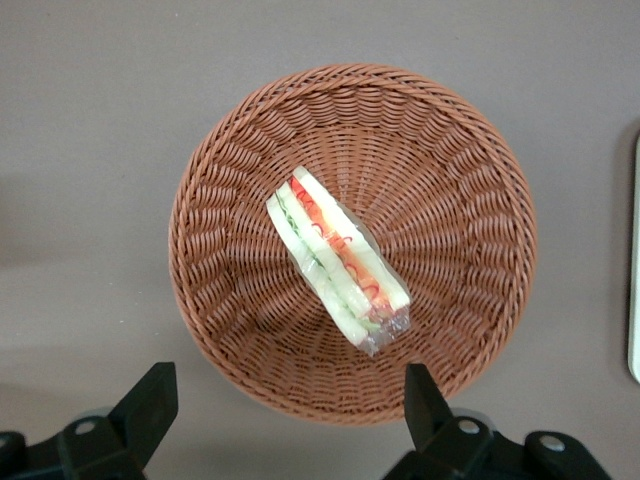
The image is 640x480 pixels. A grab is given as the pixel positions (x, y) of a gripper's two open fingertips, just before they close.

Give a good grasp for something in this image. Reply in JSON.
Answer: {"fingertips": [[315, 322], [383, 229]]}

